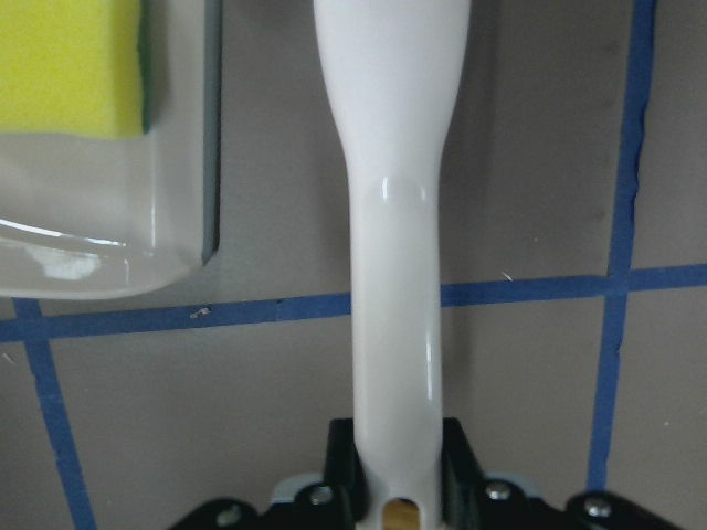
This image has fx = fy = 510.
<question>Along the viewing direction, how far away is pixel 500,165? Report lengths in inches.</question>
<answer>Around 7.7 in</answer>
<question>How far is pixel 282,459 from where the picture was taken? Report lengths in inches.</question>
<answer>Around 9.0 in</answer>
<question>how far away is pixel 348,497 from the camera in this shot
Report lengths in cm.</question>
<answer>Around 11.6 cm</answer>
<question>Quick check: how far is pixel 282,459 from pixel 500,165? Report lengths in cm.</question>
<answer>Around 15.7 cm</answer>
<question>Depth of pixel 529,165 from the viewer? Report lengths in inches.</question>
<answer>Around 7.7 in</answer>
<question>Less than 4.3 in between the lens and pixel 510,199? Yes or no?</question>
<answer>No</answer>
